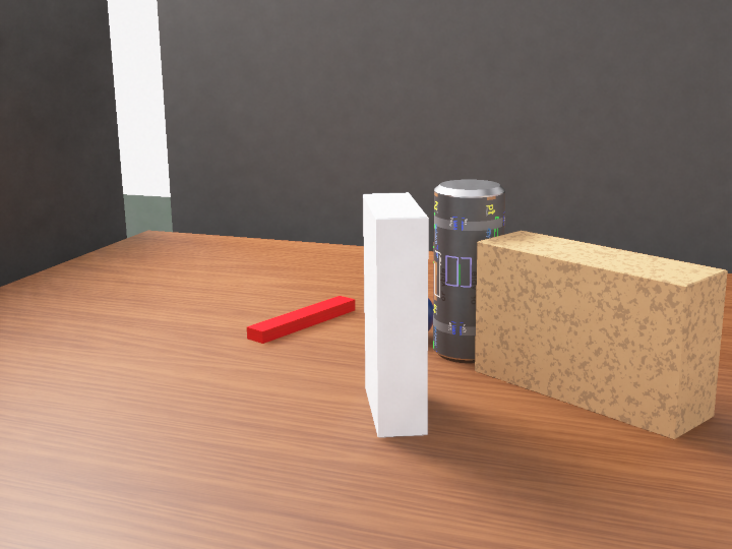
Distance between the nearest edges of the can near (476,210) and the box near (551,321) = 0.2 inches
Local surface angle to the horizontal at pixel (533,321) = 90 deg
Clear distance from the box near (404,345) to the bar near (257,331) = 5.1 inches
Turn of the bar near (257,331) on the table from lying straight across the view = 49 deg
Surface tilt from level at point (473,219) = 90 deg
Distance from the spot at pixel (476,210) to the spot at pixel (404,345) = 5.9 inches
